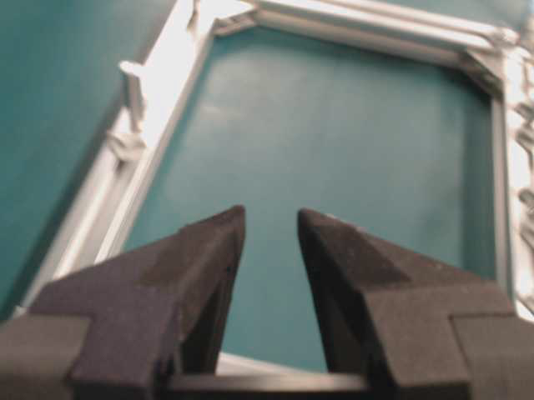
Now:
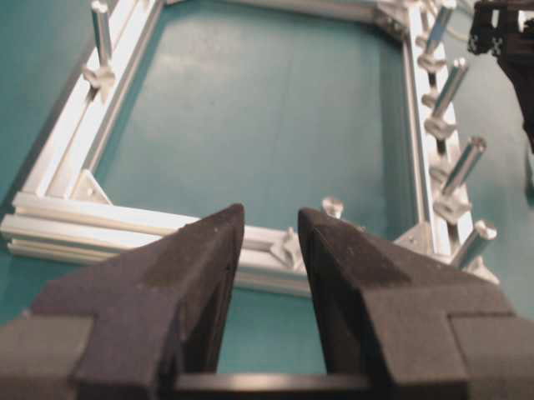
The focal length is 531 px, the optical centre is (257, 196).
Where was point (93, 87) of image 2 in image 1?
[120, 159]
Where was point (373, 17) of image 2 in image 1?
[459, 61]
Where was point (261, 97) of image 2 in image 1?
[319, 167]
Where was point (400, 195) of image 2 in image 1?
hidden
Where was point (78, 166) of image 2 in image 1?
hidden
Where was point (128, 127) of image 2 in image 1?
[160, 204]
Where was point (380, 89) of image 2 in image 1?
[463, 160]
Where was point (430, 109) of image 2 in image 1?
[528, 204]
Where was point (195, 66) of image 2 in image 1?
[243, 120]
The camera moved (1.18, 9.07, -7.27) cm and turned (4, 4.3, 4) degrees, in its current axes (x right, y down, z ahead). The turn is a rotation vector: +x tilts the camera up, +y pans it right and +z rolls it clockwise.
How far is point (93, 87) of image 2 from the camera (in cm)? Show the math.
In image 1: (120, 159)
Lens distortion: small
Corrected for the turn = (120, 159) rotated by (-4, -4.3, -4) degrees = (76, 207)
Parallax in y = 207 - 87 = 120 px
Pixels from centre = 207 - 196 = 11 px
Depth = (focal length × move down - pixels from centre × move ahead) / parallax = (531 × 9.07 - 11 × (-7.27)) / 120 = (4816.17 - (-79.97)) / 120 = 4896.14 / 120 = 40.8 cm
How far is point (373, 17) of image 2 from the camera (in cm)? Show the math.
In image 1: (459, 61)
Lens distortion: small
Corrected for the turn = (459, 61) rotated by (-4, -4.3, -4) degrees = (404, 91)
Parallax in y = 91 - 17 = 74 px
Pixels from centre = 91 - 196 = -105 px
Depth = (focal length × move down - pixels from centre × move ahead) / parallax = (531 × 9.07 - (-105) × (-7.27)) / 74 = (4816.17 - 763.35) / 74 = 4052.82 / 74 = 54.8 cm
